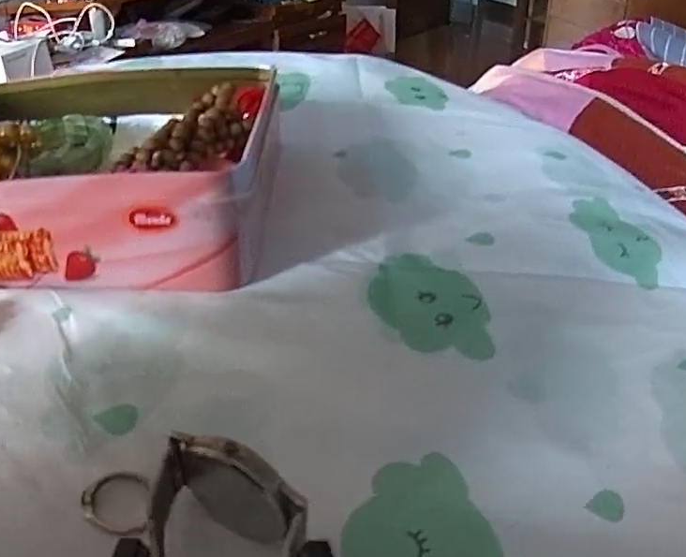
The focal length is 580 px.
Please compare pixel (439, 62) and pixel (192, 301) and say which is nearer to the camera.
Answer:
Pixel (192, 301)
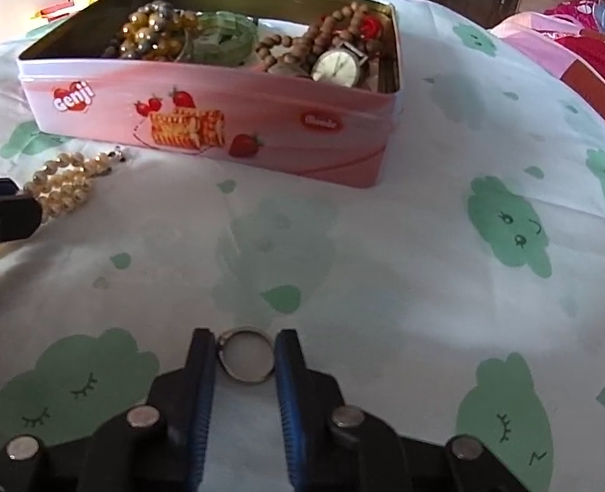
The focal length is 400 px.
Please compare pixel (523, 292) and pixel (96, 130) and say which is nearer to the camera.
Answer:
Pixel (523, 292)
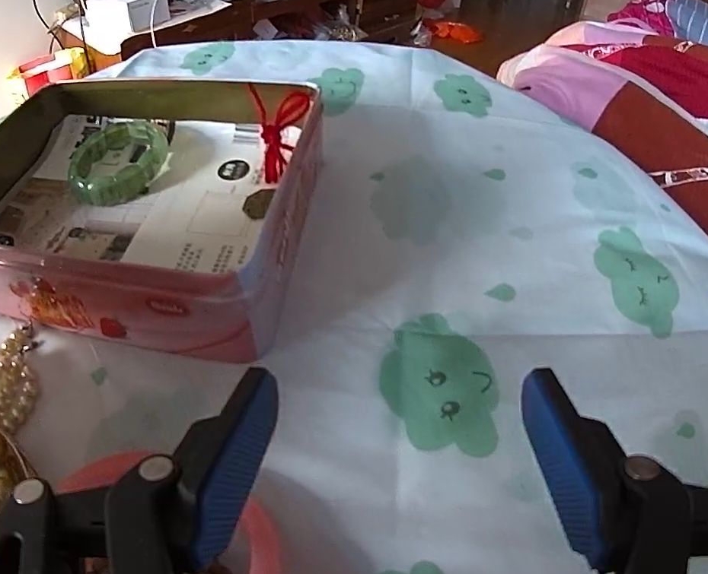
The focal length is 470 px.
Please compare pixel (143, 424) and pixel (213, 249) and say which is nearer to the camera.
Answer:
Pixel (143, 424)
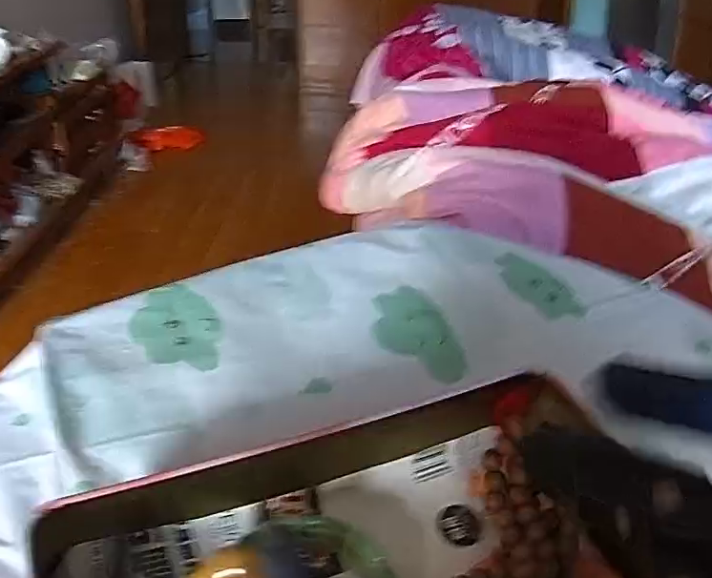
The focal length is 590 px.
Please compare pixel (170, 4) and pixel (6, 158) and say which is nearer to the camera.
Answer:
Pixel (6, 158)
